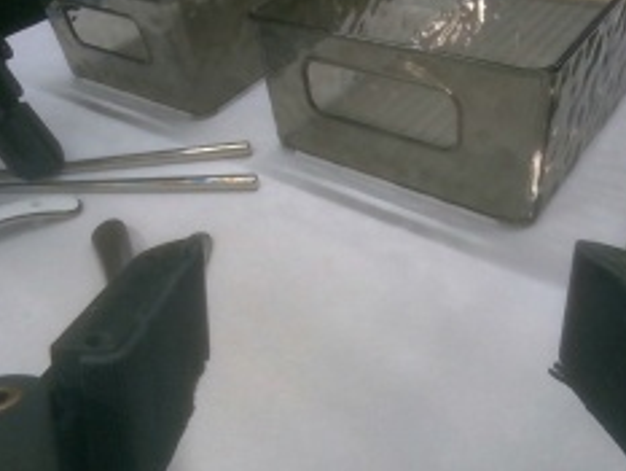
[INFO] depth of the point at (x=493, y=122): 23.0 cm
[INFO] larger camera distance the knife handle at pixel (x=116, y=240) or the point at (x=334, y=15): The point at (x=334, y=15)
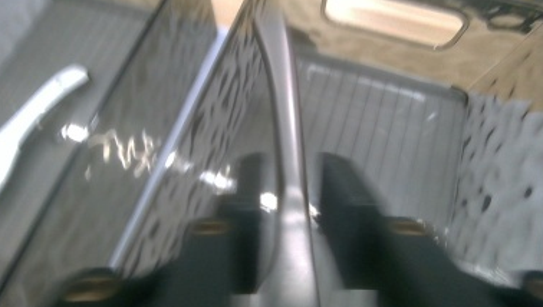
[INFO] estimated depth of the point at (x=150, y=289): 6.3 cm
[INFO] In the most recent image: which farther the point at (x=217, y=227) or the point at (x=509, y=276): The point at (x=509, y=276)
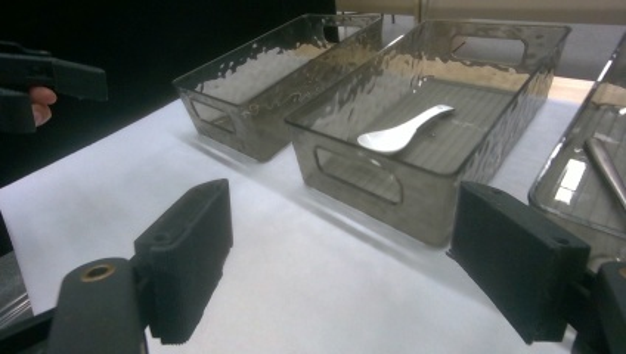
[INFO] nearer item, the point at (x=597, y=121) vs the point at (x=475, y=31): The point at (x=597, y=121)
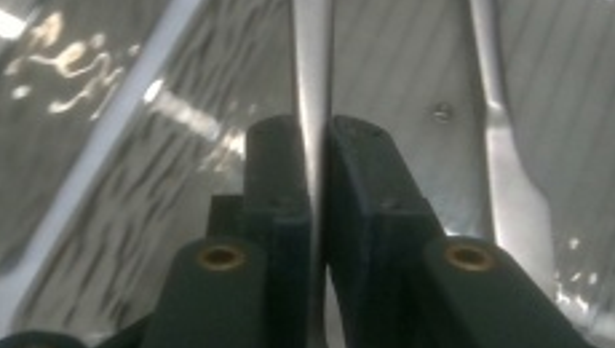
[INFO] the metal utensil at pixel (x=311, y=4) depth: 9.1 cm
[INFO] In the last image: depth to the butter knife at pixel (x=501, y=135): 22.5 cm
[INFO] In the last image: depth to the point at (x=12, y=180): 17.7 cm
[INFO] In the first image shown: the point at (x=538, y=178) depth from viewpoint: 24.2 cm
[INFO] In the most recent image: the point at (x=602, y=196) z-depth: 22.3 cm
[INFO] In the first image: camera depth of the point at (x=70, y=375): 6.6 cm
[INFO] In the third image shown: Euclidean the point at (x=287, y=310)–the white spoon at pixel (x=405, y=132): 21.3 cm
